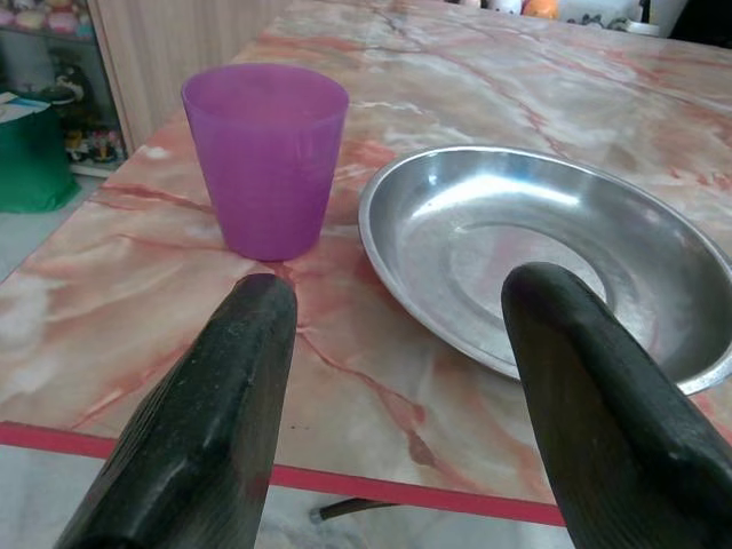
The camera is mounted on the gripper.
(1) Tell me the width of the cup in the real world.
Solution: Approx. 0.062m
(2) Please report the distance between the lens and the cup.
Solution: Approx. 0.197m
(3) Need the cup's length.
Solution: Approx. 0.100m
